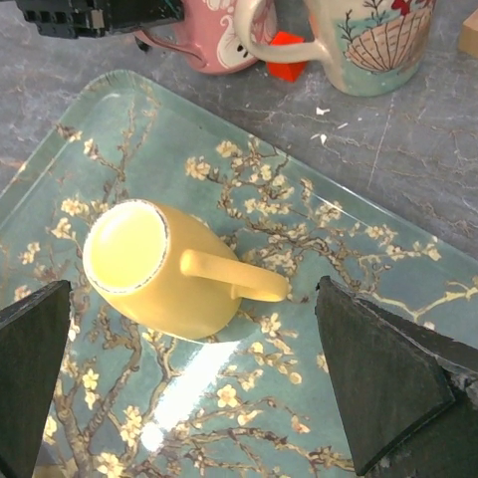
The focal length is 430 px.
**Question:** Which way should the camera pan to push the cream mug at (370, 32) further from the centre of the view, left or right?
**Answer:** left

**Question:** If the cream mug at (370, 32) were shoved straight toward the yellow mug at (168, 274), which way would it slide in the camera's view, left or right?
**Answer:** left

